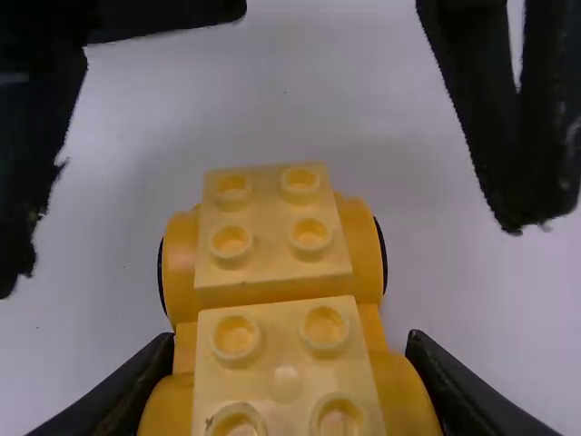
In the left-right direction, how far is the block at pixel x=283, y=368 from the fingers? Give it in m. Return JSON. Count right as positive.
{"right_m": -0.002}

